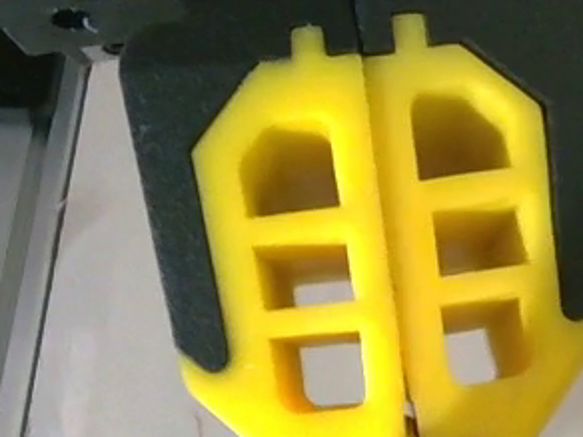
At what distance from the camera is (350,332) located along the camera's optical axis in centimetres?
9.2

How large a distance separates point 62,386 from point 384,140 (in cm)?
26.5

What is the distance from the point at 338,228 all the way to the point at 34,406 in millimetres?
263

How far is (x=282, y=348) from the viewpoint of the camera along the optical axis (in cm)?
9.5

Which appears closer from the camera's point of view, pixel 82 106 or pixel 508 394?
pixel 508 394

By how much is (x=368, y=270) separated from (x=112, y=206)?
0.29 meters

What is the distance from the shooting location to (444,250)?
0.10m

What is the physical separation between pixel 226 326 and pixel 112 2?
48 mm

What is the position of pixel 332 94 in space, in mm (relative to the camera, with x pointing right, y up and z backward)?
(5, 14, -90)

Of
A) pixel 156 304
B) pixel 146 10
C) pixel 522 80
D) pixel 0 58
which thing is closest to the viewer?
pixel 522 80

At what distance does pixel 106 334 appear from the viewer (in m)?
0.33

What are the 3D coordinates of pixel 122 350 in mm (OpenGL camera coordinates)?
(-67, -54, -329)

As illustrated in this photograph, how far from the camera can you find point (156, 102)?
0.298 feet

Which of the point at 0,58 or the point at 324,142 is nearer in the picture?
the point at 324,142

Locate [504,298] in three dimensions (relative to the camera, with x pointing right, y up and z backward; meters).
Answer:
(0.025, -0.009, -0.090)

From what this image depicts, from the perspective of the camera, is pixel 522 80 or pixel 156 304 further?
pixel 156 304

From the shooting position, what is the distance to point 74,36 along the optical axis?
0.389ft

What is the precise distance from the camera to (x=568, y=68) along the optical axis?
0.09 m

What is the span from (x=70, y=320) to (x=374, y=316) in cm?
26.8

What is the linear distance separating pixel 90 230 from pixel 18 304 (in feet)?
0.14

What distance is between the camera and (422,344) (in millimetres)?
91

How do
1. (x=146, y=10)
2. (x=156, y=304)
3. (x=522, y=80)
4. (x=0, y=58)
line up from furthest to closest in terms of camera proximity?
(x=0, y=58), (x=156, y=304), (x=146, y=10), (x=522, y=80)

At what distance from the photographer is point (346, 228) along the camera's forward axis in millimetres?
90
